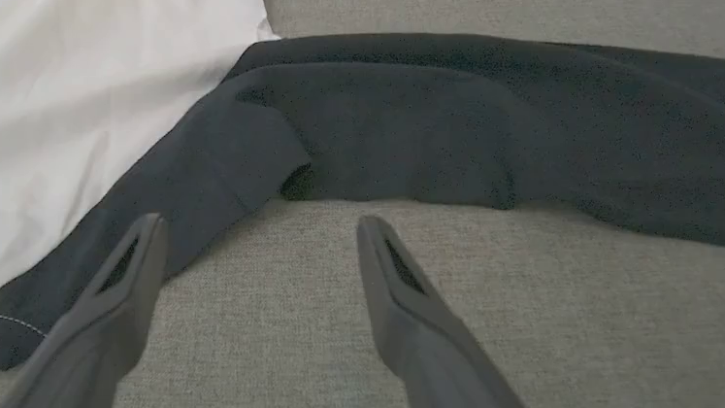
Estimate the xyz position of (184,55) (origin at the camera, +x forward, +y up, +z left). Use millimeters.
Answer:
(236, 78, 93)

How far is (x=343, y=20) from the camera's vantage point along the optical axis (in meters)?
0.291

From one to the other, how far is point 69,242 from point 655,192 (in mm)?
237

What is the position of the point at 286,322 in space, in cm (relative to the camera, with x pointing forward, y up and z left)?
(17.9, -4.4, 2.8)

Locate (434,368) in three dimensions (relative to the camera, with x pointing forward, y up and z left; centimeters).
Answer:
(8.1, -2.6, -1.1)

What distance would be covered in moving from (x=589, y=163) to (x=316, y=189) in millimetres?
110

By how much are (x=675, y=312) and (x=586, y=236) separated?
0.036 metres

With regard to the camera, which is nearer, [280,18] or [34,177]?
[34,177]

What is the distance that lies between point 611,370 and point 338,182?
0.376ft

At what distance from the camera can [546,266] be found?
0.194m

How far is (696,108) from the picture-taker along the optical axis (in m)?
0.228

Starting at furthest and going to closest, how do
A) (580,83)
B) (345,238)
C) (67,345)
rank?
(580,83), (345,238), (67,345)

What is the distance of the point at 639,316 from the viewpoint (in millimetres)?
187

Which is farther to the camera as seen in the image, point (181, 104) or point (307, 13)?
point (307, 13)

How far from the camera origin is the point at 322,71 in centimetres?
22.8

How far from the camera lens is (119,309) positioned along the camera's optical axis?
75 millimetres

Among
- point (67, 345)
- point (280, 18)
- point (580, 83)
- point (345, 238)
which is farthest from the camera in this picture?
point (280, 18)

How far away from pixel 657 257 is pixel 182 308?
0.581 feet

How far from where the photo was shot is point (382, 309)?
3.64 inches

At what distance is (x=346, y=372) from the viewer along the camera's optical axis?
172 mm

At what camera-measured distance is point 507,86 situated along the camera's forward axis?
0.236 m

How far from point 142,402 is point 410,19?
24.6cm

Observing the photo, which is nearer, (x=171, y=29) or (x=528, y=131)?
(x=528, y=131)
